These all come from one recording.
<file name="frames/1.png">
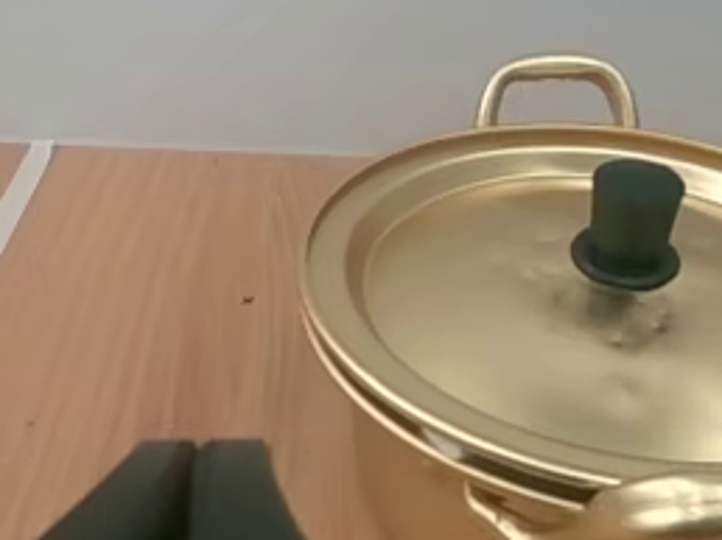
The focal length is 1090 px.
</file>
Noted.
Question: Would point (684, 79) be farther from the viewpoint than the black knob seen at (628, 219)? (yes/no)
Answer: Yes

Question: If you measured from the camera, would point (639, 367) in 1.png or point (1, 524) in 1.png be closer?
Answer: point (639, 367) in 1.png

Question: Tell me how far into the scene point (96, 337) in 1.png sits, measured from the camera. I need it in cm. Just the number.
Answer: 38.0

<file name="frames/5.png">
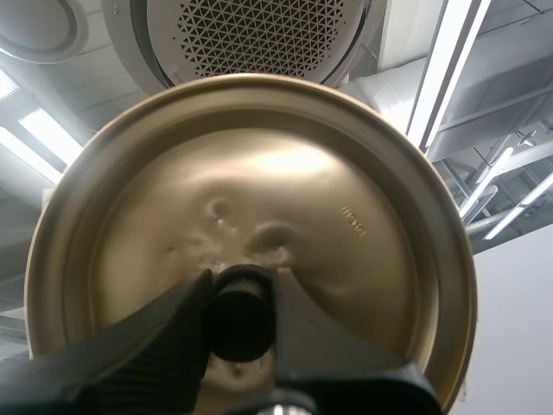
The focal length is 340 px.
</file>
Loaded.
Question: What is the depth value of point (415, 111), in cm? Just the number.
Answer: 206.2

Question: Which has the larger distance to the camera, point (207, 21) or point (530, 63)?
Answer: point (530, 63)

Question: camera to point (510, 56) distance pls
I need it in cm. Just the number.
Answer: 207.5

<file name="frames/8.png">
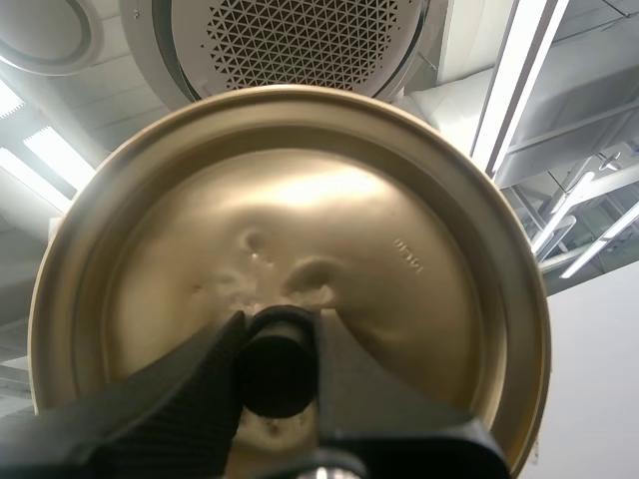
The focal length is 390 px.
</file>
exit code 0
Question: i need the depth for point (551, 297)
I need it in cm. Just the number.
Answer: 57.9

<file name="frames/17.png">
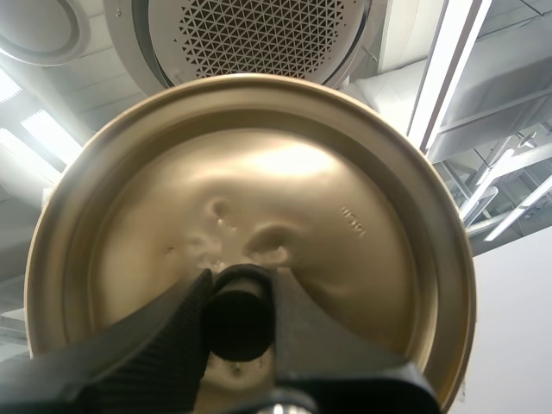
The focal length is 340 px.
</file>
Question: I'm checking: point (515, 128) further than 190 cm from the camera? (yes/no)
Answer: Yes

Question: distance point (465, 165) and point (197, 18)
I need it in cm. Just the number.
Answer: 467.1

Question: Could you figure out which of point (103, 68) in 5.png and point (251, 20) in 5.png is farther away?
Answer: point (103, 68) in 5.png

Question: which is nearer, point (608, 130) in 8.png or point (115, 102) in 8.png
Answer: point (115, 102) in 8.png

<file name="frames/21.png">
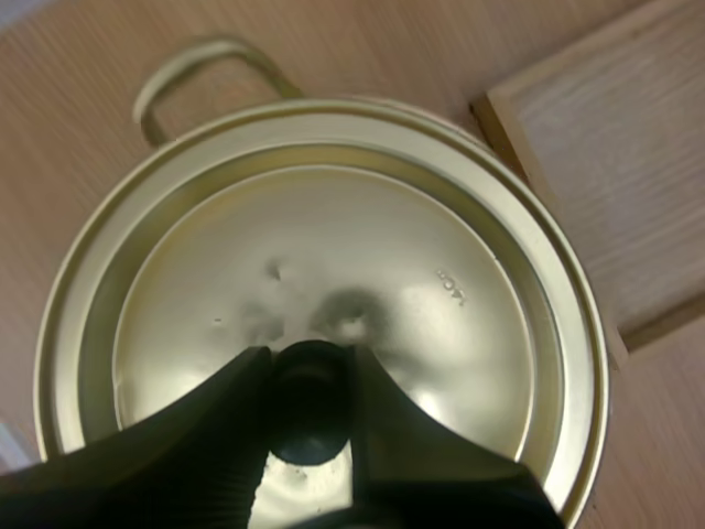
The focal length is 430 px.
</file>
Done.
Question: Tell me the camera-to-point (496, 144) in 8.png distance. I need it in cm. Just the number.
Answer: 215.6

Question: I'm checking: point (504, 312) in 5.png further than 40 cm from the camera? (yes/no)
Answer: Yes

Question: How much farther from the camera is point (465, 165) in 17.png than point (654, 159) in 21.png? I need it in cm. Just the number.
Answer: 408.9

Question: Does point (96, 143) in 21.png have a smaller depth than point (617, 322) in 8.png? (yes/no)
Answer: Yes

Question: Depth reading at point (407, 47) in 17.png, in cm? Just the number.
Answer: 236.8

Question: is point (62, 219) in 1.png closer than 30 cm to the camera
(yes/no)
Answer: No

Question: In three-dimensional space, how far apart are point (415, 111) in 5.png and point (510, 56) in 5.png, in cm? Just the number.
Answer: 69.9

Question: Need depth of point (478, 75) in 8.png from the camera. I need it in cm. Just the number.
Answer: 249.2

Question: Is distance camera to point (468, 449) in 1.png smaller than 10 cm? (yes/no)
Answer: No

